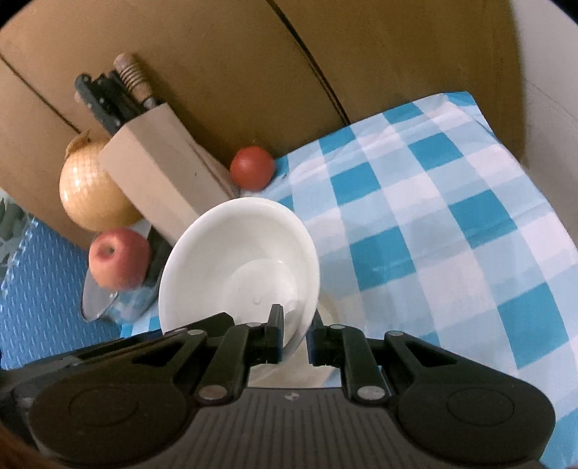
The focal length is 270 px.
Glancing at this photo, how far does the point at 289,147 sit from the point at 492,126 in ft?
1.27

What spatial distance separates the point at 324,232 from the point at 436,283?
136 millimetres

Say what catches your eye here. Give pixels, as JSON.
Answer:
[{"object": "blue foam mat", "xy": [39, 288]}, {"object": "glass lid", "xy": [108, 299]}]

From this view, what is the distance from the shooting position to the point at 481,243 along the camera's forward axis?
19.6 cm

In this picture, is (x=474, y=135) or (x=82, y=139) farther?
(x=82, y=139)

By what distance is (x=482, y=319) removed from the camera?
16.7 centimetres

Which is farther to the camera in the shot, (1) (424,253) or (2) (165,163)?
(2) (165,163)

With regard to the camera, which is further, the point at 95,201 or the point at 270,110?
the point at 270,110

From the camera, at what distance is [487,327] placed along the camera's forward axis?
0.16 m

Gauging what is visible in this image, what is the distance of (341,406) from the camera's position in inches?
2.04

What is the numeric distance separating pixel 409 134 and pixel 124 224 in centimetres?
42.1

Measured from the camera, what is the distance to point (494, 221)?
7.75 inches

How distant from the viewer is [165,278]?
16.7 cm

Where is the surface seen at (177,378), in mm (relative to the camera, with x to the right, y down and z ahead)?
(-30, 34, 62)

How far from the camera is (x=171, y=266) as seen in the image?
0.555ft

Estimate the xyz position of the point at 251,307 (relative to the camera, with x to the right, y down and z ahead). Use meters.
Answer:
(-0.027, 0.038, 0.183)

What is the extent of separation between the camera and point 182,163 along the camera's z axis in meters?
0.32

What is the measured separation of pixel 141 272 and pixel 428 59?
0.49m
